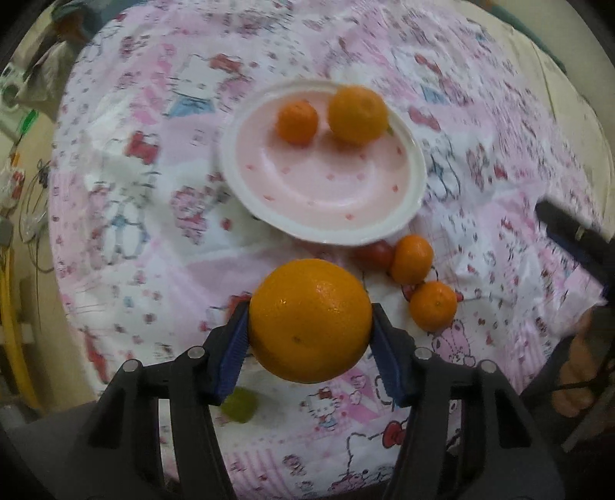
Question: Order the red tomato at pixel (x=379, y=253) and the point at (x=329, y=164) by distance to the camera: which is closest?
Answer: red tomato at pixel (x=379, y=253)

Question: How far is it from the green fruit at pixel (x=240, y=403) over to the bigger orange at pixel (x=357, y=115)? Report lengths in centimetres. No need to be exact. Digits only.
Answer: 26

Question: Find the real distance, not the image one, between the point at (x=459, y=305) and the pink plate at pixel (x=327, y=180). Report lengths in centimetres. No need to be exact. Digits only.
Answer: 18

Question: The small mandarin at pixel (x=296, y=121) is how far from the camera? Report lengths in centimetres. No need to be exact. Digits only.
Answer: 20

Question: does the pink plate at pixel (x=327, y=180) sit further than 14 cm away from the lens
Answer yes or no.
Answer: yes

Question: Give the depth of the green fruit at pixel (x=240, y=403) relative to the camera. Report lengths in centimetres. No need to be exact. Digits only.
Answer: 14

